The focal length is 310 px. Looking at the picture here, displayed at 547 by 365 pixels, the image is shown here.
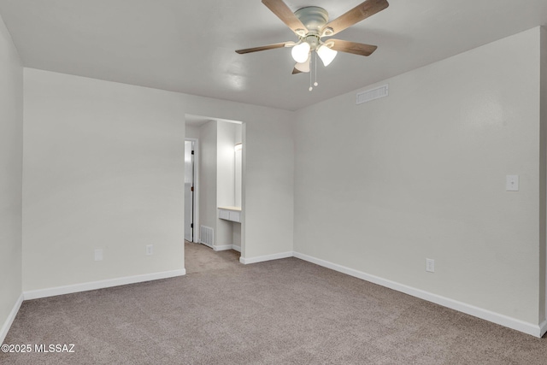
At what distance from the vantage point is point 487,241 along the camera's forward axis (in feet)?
8.80

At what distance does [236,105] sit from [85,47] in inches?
82.6

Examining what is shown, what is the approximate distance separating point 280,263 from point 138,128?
264cm

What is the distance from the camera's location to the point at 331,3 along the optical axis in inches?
80.8

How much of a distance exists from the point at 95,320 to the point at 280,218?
112 inches

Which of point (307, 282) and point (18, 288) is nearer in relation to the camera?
point (18, 288)

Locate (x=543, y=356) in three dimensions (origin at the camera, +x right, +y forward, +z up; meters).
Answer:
(1.83, 2.13, -1.18)

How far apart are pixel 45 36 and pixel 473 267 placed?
4081mm

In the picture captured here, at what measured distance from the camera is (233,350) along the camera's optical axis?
7.18 ft

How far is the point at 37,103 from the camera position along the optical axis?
127 inches

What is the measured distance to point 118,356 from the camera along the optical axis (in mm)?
2121

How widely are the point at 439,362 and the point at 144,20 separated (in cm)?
311

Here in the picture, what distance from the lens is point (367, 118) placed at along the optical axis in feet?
12.5

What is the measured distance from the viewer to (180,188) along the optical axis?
4.05m

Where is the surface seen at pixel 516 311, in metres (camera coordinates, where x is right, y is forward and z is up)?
(1.95, 2.52, -1.03)

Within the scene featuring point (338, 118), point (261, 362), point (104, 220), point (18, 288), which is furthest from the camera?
point (338, 118)

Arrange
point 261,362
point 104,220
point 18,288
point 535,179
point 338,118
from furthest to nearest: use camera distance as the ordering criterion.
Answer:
point 338,118
point 104,220
point 18,288
point 535,179
point 261,362

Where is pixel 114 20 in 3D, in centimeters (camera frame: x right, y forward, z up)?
(-115, 228, 117)

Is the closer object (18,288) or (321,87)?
(18,288)

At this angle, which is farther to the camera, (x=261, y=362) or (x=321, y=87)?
(x=321, y=87)

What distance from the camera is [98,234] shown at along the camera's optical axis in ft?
11.5

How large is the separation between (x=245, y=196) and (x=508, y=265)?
312cm

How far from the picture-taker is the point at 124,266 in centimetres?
367
